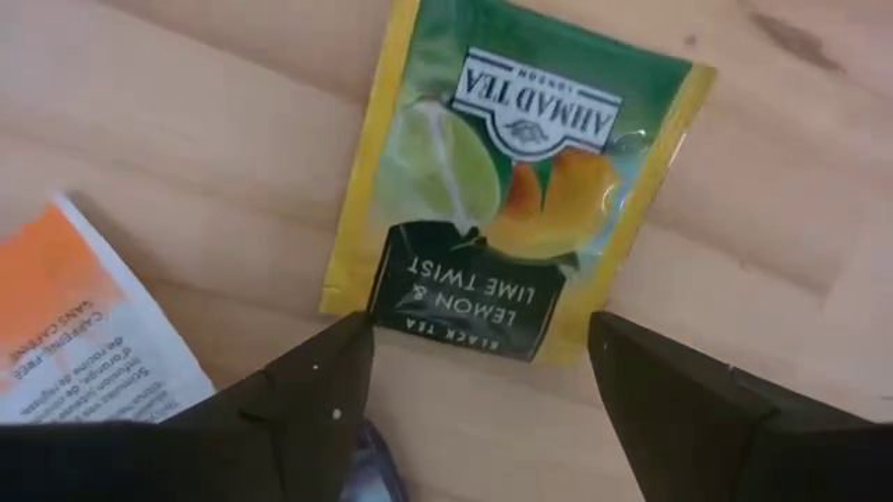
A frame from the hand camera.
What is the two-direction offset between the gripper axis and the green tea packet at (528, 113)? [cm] right 0.8, up 5.0
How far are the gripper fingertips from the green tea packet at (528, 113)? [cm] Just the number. 5.1
